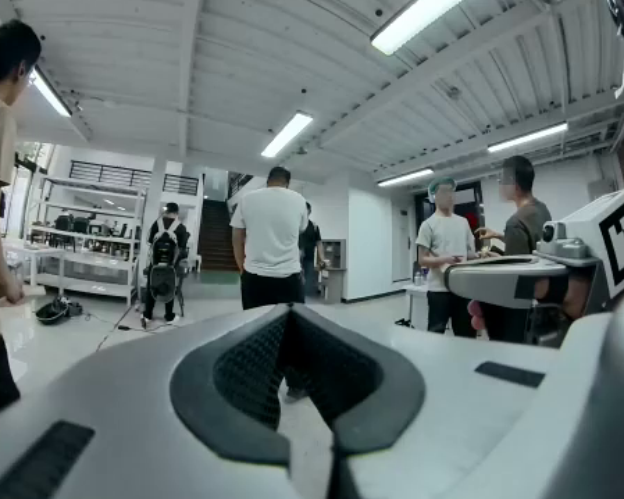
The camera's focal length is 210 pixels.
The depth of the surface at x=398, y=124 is 2.62 meters.
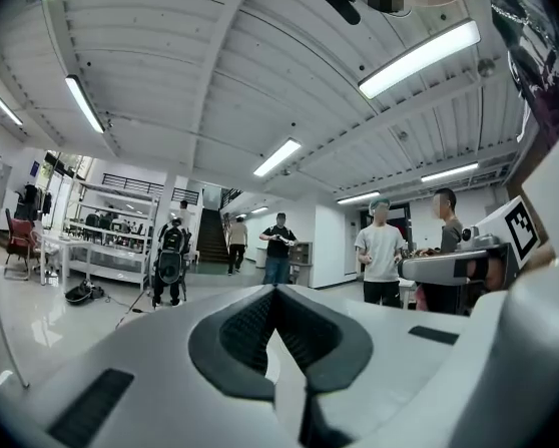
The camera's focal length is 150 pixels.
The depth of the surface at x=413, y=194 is 3.84 meters.
